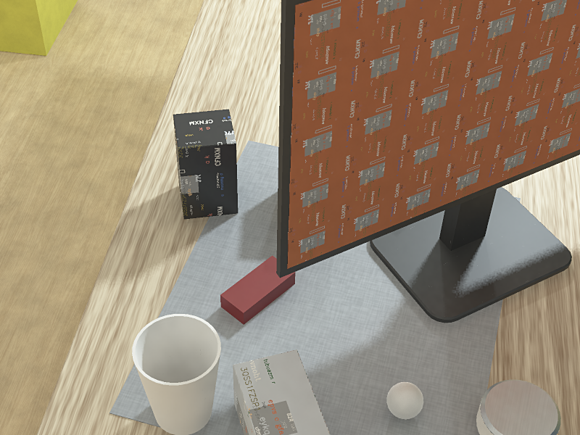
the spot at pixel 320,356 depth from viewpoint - 106.9 centimeters
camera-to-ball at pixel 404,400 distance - 98.6 centimeters
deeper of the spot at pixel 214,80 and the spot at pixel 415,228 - the spot at pixel 214,80
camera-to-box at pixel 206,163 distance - 115.7 centimeters
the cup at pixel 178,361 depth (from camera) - 100.4 centimeters
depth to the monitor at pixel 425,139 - 98.2 centimeters
